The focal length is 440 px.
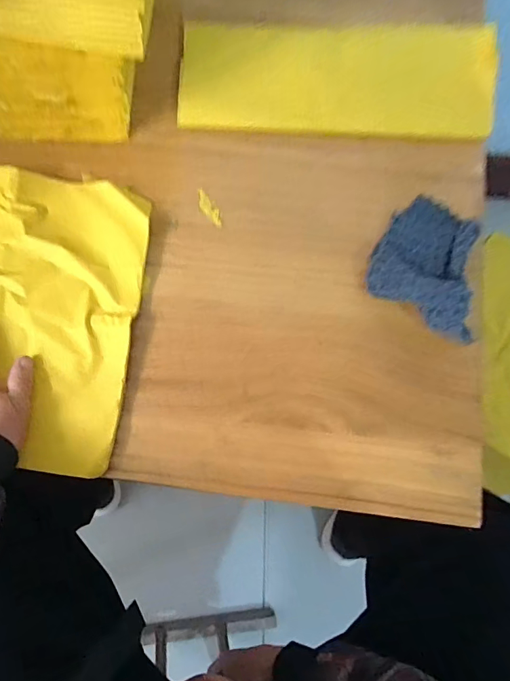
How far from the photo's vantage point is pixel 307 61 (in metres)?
0.54

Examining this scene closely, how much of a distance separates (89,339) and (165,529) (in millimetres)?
509

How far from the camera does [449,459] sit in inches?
16.36

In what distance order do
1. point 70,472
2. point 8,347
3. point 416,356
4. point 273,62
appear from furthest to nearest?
point 273,62, point 416,356, point 8,347, point 70,472

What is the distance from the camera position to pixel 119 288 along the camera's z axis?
1.408 ft

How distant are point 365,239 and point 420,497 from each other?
10.11 inches

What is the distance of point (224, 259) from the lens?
0.46 meters

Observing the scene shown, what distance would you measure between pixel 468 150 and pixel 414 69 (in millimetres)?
102

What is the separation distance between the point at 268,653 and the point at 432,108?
0.59 m

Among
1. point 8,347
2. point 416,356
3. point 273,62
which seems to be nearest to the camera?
point 8,347

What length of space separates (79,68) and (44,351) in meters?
0.26

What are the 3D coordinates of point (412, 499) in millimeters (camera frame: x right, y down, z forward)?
(141, 147, 405)

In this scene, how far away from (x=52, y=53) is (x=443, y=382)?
46.5 centimetres

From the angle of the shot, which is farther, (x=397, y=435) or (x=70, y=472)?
(x=397, y=435)

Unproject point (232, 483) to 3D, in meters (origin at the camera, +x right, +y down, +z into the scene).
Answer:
(-0.020, 0.129, 0.378)

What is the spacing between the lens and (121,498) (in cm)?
76.4

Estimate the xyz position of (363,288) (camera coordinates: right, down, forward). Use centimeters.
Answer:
(10.2, -4.5, 47.0)

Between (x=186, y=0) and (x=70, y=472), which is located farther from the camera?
(x=186, y=0)

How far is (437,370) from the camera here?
1.459 feet

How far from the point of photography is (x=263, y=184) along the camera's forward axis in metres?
0.50

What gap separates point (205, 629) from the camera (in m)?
0.70

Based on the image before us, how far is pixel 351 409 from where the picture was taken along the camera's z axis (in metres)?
0.43

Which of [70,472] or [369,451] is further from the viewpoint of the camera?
[369,451]
